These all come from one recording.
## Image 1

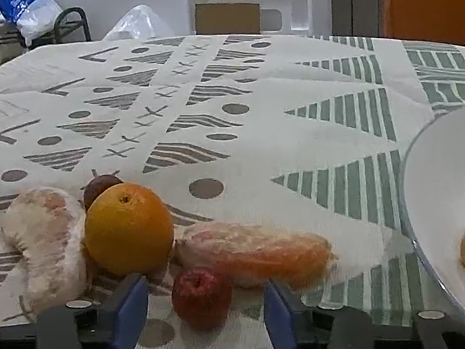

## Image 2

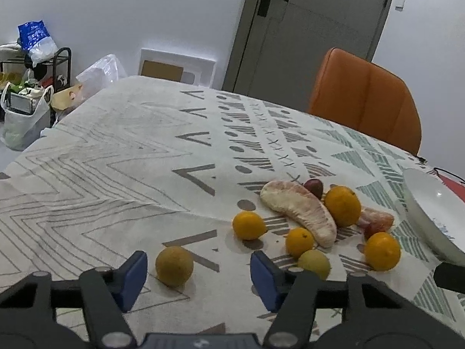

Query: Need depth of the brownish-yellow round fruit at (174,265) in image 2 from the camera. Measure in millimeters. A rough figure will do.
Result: Approximately 176 mm.
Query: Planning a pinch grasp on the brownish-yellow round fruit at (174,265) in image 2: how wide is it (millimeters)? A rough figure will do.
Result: Roughly 25 mm.
